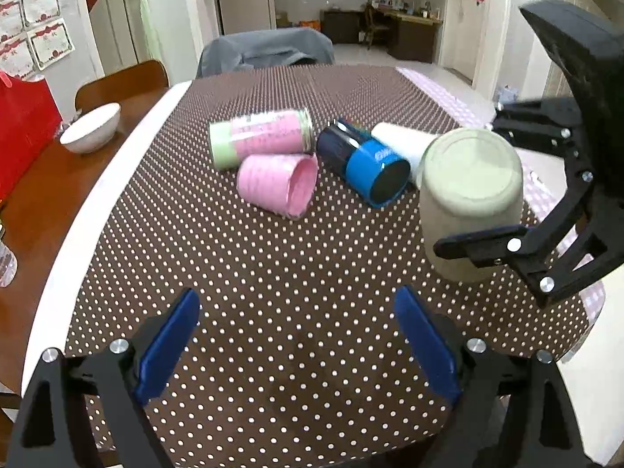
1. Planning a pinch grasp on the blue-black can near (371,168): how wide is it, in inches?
That'd be about 2.3 in.
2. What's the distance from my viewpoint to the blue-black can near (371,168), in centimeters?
I'd say 27.1 cm.
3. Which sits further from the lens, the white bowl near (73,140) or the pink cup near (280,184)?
It would be the white bowl.
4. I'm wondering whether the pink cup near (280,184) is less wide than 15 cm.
Yes
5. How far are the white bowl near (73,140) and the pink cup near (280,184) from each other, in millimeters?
That's roughly 495 mm.
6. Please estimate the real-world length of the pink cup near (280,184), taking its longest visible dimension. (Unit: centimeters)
close to 8.7 cm
